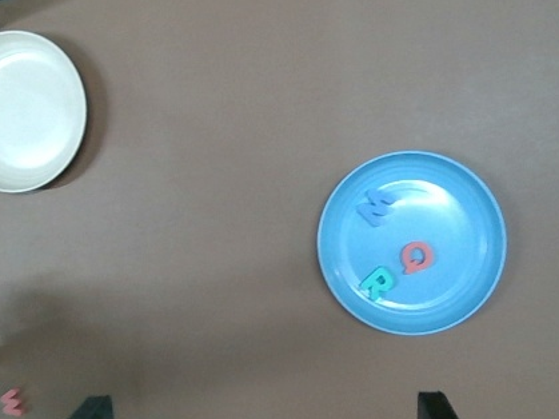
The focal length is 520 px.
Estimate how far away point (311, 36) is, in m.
0.59
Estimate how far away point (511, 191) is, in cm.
55.5
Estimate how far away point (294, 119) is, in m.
0.59
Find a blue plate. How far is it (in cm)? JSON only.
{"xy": [412, 231], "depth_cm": 57.0}
